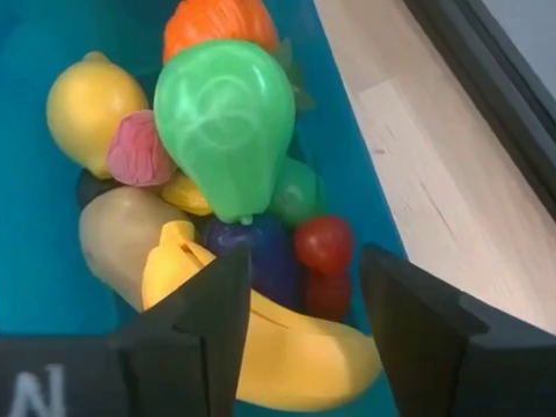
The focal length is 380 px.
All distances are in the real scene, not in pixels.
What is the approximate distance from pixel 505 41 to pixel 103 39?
19.6cm

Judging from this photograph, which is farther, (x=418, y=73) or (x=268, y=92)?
(x=418, y=73)

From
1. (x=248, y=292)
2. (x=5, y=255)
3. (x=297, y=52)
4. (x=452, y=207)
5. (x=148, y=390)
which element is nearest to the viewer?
(x=148, y=390)

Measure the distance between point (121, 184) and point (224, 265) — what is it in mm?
96

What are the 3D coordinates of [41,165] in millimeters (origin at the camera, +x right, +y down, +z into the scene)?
(-96, -18, 148)

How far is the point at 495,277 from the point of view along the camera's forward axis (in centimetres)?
18.3

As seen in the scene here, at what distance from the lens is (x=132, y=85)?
160 millimetres

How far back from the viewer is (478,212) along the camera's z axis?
0.189m

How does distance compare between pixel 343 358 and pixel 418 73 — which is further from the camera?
pixel 418 73

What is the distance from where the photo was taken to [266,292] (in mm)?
145

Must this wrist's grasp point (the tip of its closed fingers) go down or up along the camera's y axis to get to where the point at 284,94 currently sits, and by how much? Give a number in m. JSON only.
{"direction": "up", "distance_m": 0.054}

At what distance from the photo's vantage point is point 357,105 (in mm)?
198

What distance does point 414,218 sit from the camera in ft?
0.616

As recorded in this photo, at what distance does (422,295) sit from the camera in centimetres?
7.4

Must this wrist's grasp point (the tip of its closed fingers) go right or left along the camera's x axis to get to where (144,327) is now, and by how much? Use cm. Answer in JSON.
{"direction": "left", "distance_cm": 2.9}

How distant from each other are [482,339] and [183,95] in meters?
0.101

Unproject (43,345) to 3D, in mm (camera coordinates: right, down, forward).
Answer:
(-22, 13, 34)

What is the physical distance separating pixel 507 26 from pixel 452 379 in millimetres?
241

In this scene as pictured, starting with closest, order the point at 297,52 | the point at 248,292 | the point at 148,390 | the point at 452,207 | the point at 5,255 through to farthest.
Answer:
1. the point at 148,390
2. the point at 248,292
3. the point at 5,255
4. the point at 297,52
5. the point at 452,207

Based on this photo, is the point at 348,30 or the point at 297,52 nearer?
the point at 297,52

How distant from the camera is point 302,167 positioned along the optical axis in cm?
16.4

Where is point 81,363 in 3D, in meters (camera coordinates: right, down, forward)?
(-0.018, 0.014, 0.034)

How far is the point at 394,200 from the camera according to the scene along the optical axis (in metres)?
0.189

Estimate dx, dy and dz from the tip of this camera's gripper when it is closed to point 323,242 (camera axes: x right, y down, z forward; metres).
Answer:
(0.011, -0.004, 0.042)

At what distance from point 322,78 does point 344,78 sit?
69 millimetres

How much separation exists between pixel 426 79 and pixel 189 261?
0.520ft

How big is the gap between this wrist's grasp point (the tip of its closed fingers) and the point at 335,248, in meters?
0.045
